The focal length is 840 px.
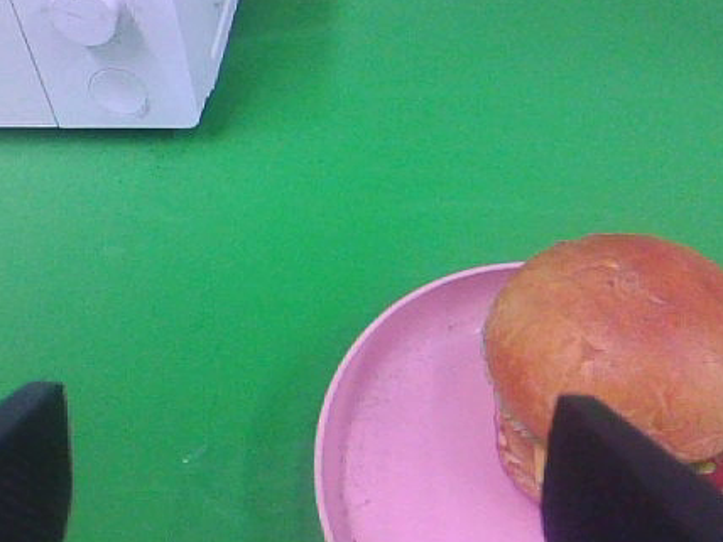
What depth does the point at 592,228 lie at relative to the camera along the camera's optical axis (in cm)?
47.8

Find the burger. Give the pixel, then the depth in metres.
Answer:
(624, 345), 0.303 metres

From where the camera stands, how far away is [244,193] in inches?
19.85

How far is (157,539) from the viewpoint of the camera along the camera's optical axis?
37.1 centimetres

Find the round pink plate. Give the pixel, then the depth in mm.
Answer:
[421,482], 377 mm

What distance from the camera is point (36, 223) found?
1.623 feet

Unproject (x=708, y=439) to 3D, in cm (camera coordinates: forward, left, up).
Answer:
(30.2, -11.8, -5.7)

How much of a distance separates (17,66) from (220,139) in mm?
129

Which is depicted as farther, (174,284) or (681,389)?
(174,284)

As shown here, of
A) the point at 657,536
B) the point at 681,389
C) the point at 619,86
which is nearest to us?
the point at 657,536

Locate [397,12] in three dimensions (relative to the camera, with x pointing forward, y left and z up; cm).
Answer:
(62.0, -2.7, 19.1)

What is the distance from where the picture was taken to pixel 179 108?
51.5 centimetres

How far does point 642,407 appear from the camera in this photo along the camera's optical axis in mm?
296

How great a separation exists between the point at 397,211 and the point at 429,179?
0.107 feet

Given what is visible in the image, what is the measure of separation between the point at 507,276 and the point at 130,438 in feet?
0.651

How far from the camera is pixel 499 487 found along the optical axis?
1.238ft

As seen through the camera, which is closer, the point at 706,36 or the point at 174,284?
the point at 174,284

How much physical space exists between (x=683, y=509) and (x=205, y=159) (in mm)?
460

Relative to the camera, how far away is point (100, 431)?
0.405m
